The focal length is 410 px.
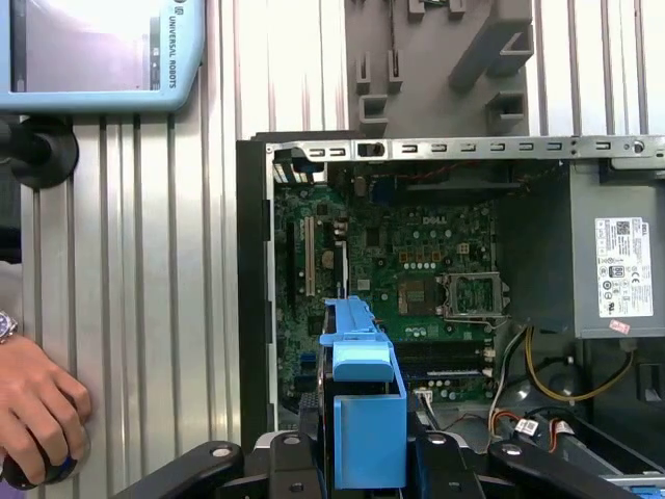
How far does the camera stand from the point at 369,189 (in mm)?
452

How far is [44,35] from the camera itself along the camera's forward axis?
0.455 meters

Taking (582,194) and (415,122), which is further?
(415,122)

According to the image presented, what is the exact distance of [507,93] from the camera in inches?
17.21

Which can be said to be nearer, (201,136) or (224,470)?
(224,470)

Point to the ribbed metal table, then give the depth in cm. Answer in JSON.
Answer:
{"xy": [135, 312], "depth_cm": 47.5}

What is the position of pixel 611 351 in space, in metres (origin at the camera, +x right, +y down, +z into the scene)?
(0.288, 0.100, 0.418)

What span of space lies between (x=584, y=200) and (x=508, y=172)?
6.3 centimetres

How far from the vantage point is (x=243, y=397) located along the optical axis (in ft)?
0.979

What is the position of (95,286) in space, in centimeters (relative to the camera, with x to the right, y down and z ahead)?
(-27.3, 3.7, 47.5)

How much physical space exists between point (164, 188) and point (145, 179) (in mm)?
25

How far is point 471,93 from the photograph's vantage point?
0.476 m

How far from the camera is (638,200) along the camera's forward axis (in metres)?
0.320

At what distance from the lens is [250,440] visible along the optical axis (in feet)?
0.978

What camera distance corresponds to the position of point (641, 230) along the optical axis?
1.047 feet

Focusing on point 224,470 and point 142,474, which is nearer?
point 224,470

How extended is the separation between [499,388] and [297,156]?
1.096ft

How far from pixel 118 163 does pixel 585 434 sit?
1.921ft
